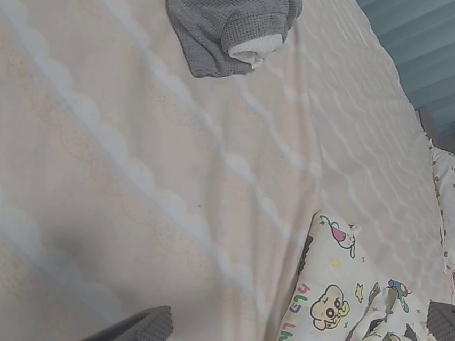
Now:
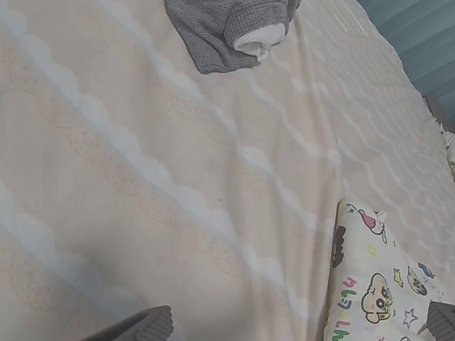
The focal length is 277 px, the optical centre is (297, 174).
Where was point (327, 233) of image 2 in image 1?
[299, 243]
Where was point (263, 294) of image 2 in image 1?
[232, 298]
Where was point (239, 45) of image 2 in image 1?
[234, 52]
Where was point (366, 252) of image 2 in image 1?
[328, 264]
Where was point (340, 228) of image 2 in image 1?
[309, 238]
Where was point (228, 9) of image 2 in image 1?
[227, 16]
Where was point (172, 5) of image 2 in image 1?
[173, 6]
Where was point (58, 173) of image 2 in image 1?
[47, 170]
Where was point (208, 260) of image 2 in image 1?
[183, 262]
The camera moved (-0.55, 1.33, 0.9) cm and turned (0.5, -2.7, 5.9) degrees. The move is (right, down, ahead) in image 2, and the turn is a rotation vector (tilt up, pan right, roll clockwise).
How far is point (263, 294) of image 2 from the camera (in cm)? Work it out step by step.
Same point in image 1: (232, 298)
Lens distortion: too large to triangulate
Depth by eye ≈ 19.0 cm
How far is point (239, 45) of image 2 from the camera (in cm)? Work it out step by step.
Same point in image 1: (234, 52)
Lens distortion: too large to triangulate
Depth by eye ≈ 23.4 cm
